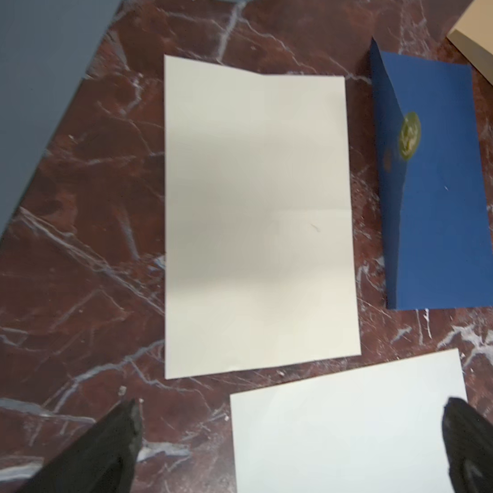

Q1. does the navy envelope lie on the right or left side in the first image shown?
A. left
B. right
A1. B

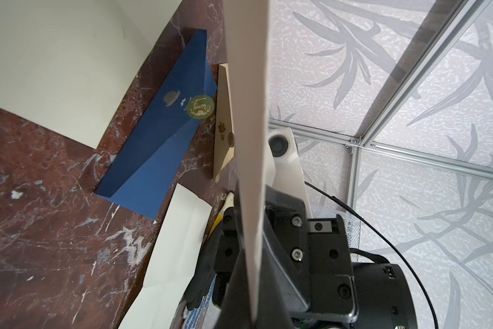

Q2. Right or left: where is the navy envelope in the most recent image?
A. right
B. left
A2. B

